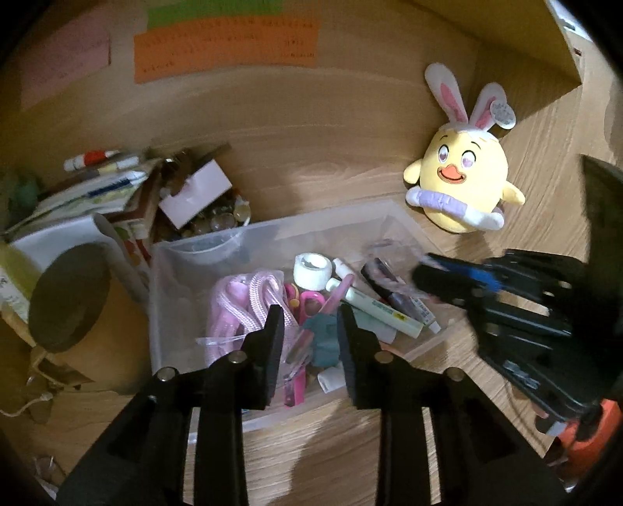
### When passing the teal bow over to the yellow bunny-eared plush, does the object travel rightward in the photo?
yes

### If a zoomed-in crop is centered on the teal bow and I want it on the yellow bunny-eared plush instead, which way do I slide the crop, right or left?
right

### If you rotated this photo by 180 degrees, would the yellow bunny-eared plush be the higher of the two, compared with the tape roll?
no

